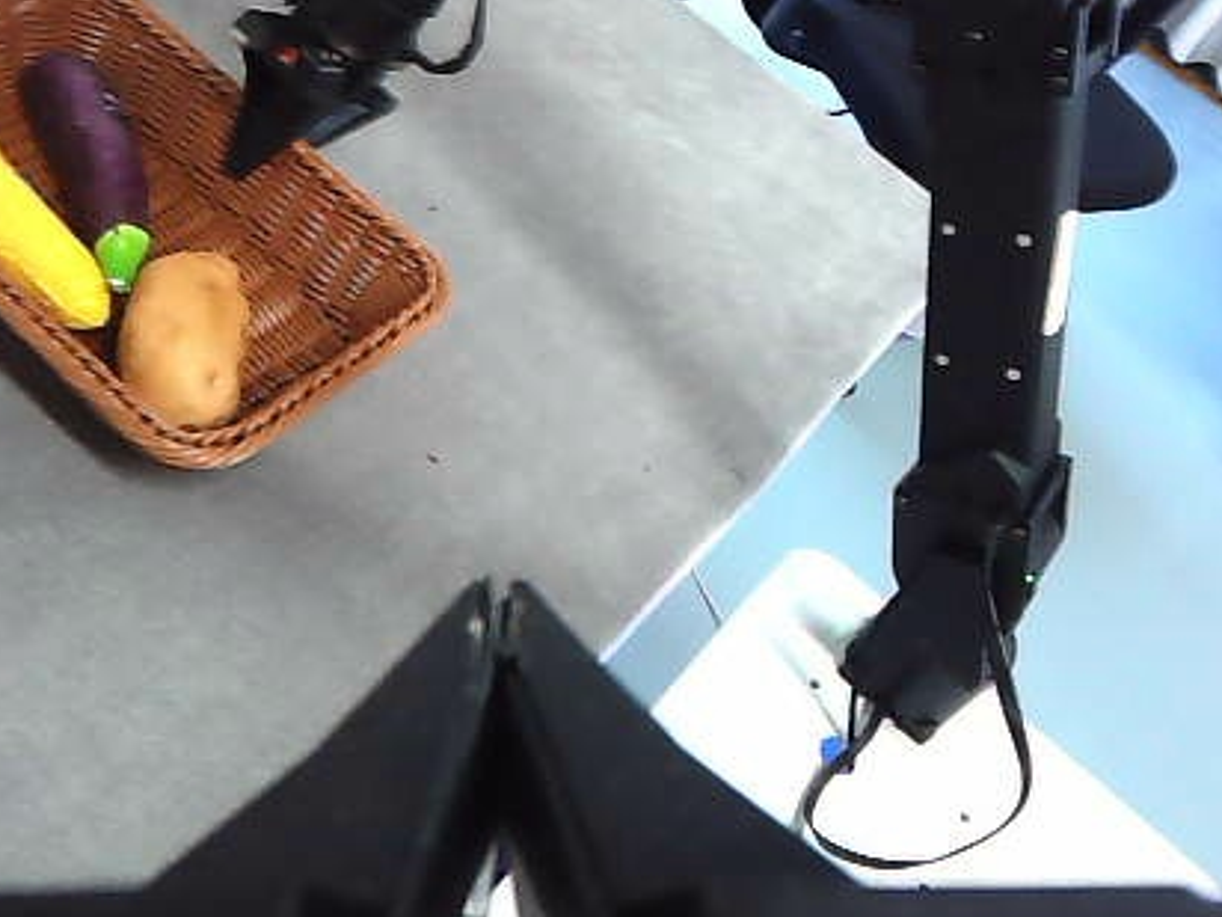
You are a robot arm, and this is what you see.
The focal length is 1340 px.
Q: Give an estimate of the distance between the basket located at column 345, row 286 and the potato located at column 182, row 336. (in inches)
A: approximately 4.4 inches
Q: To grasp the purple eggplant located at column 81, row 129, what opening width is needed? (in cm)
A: approximately 4.1 centimeters
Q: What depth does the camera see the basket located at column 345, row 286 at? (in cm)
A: approximately 69.4 centimeters
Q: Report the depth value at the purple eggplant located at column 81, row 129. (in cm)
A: approximately 68.7 centimeters
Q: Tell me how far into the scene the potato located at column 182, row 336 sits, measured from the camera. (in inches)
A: approximately 23.9 inches
